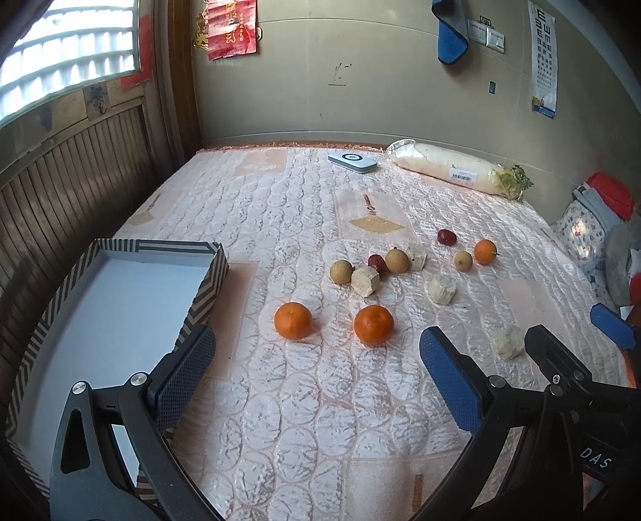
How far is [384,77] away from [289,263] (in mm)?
697

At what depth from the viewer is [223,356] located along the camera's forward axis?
0.19m

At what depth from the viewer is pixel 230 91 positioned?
0.61 meters

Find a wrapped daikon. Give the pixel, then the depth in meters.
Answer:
[452, 170], 0.414 meters

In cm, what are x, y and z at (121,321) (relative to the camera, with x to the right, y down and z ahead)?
(-21.2, 6.4, 19.9)

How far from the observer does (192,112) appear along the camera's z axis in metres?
0.62

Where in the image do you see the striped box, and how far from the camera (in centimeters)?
(212, 280), 21.8 centimeters

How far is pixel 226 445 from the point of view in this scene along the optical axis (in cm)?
13.4

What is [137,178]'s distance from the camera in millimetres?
484

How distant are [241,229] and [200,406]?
0.744 feet

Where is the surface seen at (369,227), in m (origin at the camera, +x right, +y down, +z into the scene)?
(0.070, -0.047, 0.325)

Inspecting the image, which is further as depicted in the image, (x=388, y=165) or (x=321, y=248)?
(x=388, y=165)

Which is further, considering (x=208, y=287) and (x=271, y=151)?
(x=271, y=151)

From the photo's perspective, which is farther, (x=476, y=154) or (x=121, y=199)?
(x=476, y=154)

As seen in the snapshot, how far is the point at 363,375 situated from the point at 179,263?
0.760ft

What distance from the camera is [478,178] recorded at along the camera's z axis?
40.0 centimetres

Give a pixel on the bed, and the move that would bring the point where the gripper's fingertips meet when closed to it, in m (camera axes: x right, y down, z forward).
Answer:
(320, 441), offset (0.003, 0.092, 0.012)

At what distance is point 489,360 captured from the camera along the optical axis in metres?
0.18

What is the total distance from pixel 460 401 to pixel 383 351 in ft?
0.44

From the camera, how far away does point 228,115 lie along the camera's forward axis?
0.67m
